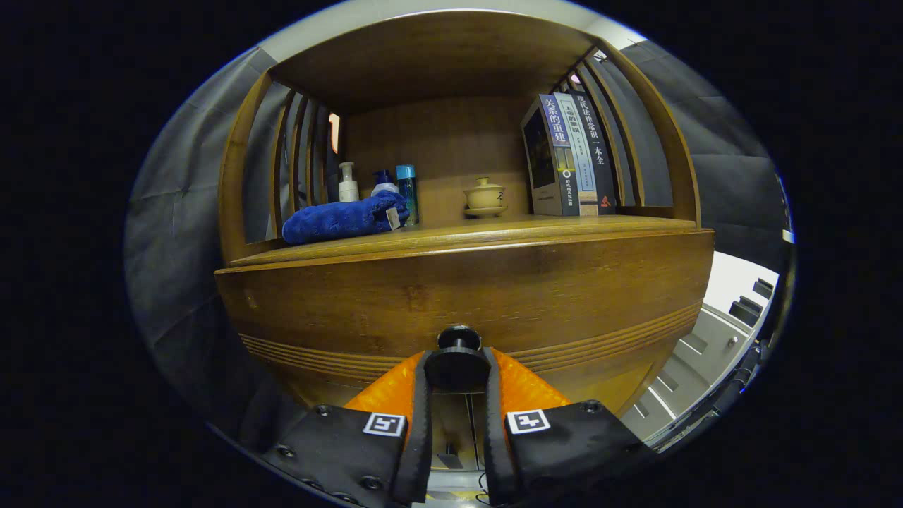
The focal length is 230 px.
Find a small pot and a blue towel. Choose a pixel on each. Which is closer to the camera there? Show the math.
Small pot: pixel (484, 196), depth ≈ 42.9 cm
Blue towel: pixel (330, 221), depth ≈ 28.0 cm
Comparison: 28.0 < 42.9
Answer: blue towel
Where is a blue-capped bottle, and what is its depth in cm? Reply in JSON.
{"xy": [405, 180], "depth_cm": 46.1}
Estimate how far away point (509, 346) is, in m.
0.163
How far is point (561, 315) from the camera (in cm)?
15.7
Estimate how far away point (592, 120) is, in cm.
27.6
